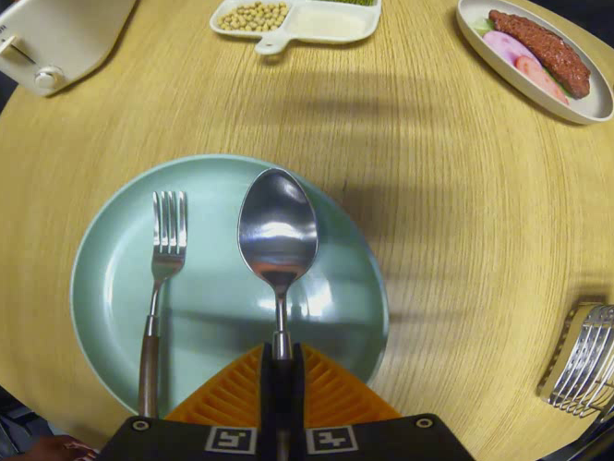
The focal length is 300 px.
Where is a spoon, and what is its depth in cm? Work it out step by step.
Pixel: (278, 236)
Edges: (246, 264), (311, 264)
Size in the image = 311 − 246 = 65 px
Actual size ≈ 3.3 cm
Distance = focal length × actual size ÷ size in the image = 300 × 3.3 ÷ 65 = 15.2 cm
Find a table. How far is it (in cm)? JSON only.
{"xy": [470, 233], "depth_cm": 17.6}
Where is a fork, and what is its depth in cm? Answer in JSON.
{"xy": [160, 278], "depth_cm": 18.3}
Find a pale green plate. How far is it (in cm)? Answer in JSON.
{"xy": [109, 287], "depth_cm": 18.7}
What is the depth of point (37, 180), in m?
0.24
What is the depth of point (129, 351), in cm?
17.8
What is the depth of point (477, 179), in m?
0.18
